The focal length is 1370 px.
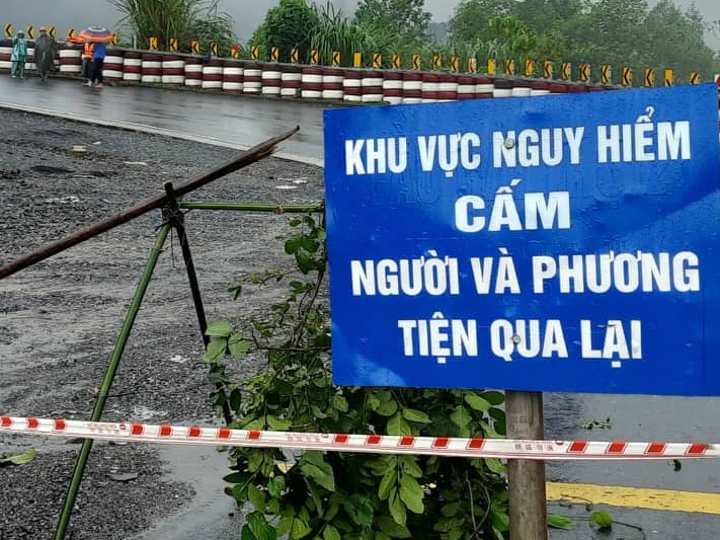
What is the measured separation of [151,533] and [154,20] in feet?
125

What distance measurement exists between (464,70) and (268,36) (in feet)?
24.3

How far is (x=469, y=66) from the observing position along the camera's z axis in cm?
3802

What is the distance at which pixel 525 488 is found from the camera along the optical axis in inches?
160

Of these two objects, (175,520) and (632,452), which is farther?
(175,520)

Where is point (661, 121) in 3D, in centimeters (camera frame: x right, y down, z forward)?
(79, -39, 368)

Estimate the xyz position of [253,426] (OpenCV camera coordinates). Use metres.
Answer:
(-0.40, 0.58, 5.12)

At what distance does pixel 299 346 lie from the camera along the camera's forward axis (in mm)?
5198

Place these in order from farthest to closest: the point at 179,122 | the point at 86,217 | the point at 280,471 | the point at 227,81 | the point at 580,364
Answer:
1. the point at 227,81
2. the point at 179,122
3. the point at 86,217
4. the point at 280,471
5. the point at 580,364

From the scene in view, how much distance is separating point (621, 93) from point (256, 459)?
2124mm

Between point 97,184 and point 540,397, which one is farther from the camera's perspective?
point 97,184

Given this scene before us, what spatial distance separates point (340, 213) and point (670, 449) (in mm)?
1148

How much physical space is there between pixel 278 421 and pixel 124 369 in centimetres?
453

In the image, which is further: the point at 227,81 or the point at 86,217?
the point at 227,81

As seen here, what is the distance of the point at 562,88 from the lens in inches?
1146

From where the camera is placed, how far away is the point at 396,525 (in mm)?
5088

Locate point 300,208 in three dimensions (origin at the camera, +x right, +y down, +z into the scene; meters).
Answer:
(-0.23, -0.24, 5.28)

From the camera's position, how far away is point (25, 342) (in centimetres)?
1047

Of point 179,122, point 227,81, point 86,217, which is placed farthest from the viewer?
point 227,81

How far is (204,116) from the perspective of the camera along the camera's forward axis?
2984cm

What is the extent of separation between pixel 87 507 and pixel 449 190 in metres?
3.25

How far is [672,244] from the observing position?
12.1ft

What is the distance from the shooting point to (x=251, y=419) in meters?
5.16
